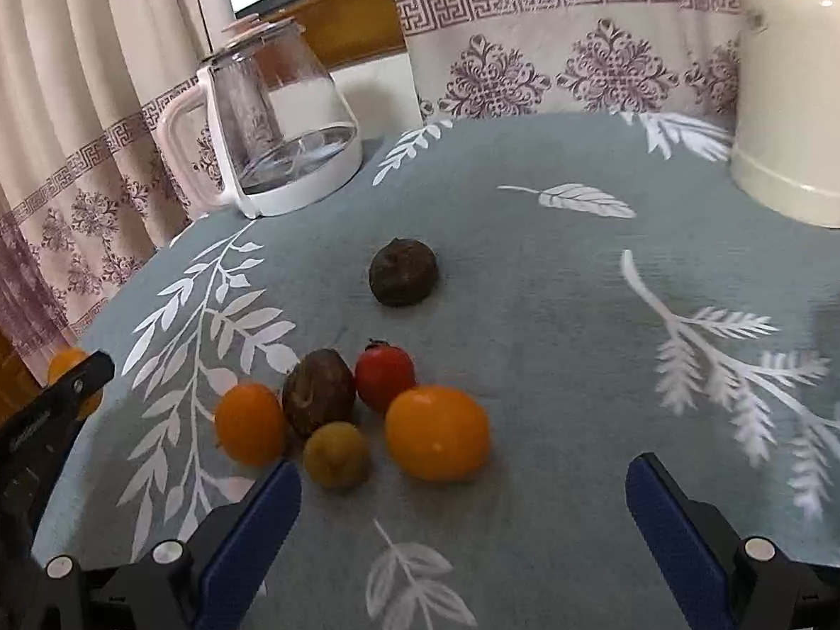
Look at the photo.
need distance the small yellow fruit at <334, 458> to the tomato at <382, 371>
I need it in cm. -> approx. 4.4 cm
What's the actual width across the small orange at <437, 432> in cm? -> approx. 3.9 cm
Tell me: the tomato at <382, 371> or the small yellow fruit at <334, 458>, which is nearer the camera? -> the small yellow fruit
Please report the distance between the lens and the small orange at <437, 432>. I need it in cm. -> approx. 15.4 cm
